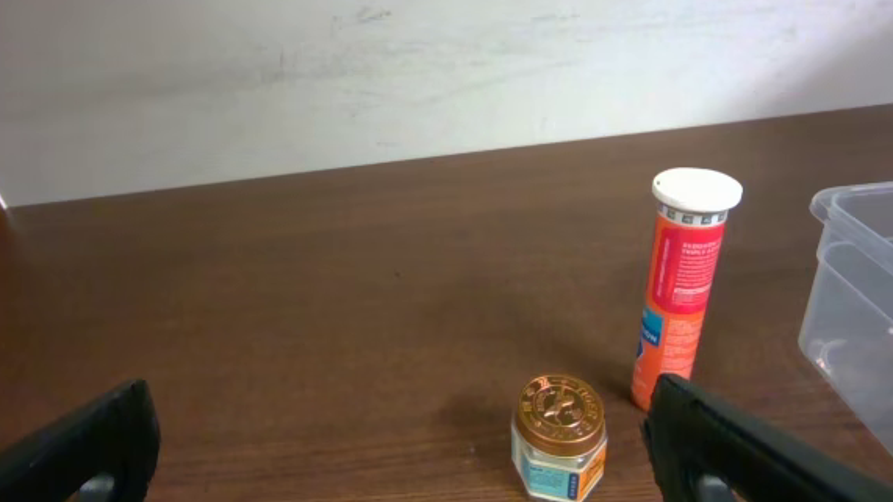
tcp to the small gold-lidded jar along the approach axis, how far
1: 16.4cm 2: 8.2cm
2
Along the tool's pointing axis, how far past the tip is the orange tube?
1: 8.6cm 2: 12.5cm
2
How far should you strafe to line up with the small gold-lidded jar?
1: 6.5cm left 2: 6.5cm right
2
Test item: indicate whether the orange tube is located left or right of the gripper.
1: right 2: left
1
